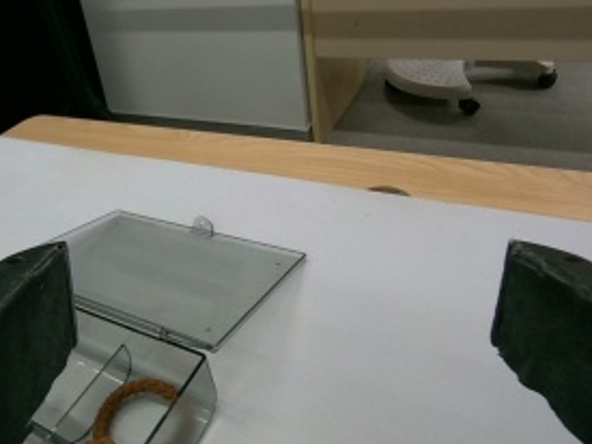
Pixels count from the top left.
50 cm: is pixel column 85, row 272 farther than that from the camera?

No

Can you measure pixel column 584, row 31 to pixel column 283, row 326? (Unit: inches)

49.2 in

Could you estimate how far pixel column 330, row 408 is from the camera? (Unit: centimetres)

24.9 cm

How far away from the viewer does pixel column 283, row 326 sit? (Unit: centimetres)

29.3 cm

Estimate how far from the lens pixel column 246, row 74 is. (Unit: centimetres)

153.0 cm

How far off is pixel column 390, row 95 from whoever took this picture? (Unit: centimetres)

186.0 cm

